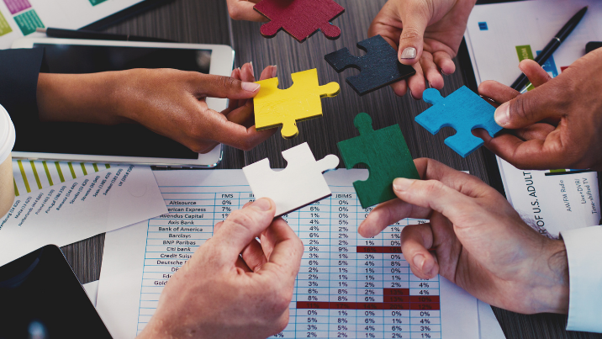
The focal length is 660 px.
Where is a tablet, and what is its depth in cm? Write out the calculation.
Position in the image: (119, 134)
Edges: (17, 130), (230, 71)
Size in the image = √((230 − 17)² + (130 − 71)²) = 221 px
Physical size ≈ 19.4 cm
Depth = focal length × physical size / size in the image = 660 × 19.4 / 221 = 57.9 cm
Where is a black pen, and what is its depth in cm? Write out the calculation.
Position in the image: (94, 35)
Edges: (34, 30), (175, 41)
Size in the image = √((175 − 34)² + (41 − 30)²) = 141 px
Physical size ≈ 13.1 cm
Depth = focal length × physical size / size in the image = 660 × 13.1 / 141 = 61.3 cm
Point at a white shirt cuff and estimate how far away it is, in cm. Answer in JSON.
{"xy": [594, 283], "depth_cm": 48.6}
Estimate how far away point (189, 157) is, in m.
0.56
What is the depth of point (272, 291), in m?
0.46
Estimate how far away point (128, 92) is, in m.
0.56
